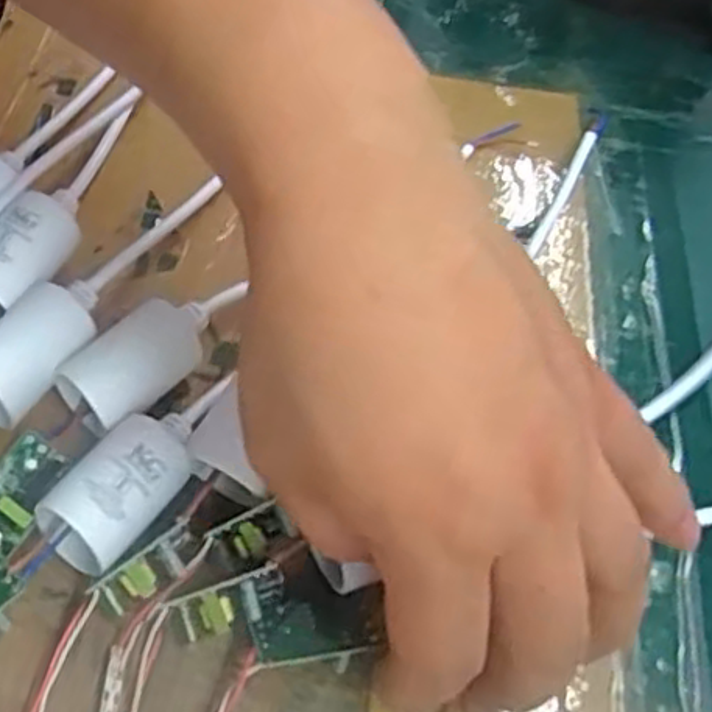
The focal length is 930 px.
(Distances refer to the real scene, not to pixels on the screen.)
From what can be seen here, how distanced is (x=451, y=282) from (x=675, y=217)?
0.23 meters

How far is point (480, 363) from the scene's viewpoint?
0.21m

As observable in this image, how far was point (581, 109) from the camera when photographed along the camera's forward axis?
0.42 meters

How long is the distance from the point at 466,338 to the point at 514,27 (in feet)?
0.94

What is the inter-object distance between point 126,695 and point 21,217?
6.25 inches

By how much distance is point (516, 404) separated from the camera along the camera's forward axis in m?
0.21

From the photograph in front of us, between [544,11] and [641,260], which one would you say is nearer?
[641,260]

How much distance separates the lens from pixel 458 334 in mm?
207

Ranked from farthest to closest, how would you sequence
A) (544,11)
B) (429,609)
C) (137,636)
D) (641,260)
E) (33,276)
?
(544,11) > (641,260) > (33,276) > (137,636) > (429,609)

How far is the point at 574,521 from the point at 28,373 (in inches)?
6.57

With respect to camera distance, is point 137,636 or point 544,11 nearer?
point 137,636

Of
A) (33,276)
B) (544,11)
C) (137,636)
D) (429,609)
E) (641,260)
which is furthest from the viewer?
(544,11)

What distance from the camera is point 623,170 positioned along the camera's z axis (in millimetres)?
409

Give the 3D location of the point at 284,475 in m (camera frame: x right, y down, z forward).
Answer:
(-0.018, 0.029, 0.233)

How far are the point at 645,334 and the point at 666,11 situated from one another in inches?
7.22

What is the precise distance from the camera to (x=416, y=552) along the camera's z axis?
21.0 cm

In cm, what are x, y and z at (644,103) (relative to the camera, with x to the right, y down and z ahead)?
(12.7, -11.4, 43.1)

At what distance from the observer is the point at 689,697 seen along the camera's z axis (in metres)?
0.30

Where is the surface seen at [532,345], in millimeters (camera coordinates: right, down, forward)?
(39, -3, 220)

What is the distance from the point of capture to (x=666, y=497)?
0.27 metres

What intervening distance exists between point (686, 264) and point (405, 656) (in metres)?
0.22

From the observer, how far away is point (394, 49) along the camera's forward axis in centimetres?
21.9
